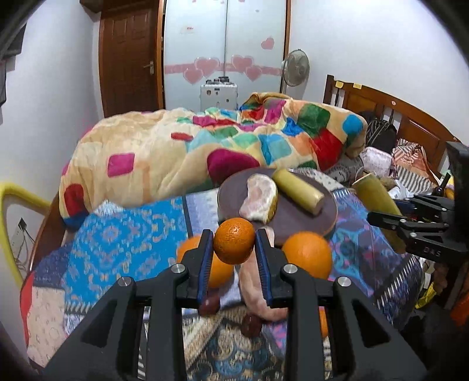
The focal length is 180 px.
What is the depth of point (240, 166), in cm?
48.3
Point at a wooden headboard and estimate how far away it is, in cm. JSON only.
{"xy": [368, 101], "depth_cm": 100.8}
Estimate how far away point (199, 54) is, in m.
1.526
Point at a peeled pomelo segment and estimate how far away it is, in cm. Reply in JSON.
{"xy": [259, 205], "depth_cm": 26.3}
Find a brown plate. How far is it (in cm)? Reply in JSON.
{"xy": [290, 219], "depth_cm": 26.4}
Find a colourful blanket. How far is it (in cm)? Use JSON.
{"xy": [135, 159], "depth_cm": 46.7}
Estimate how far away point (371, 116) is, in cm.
93.9
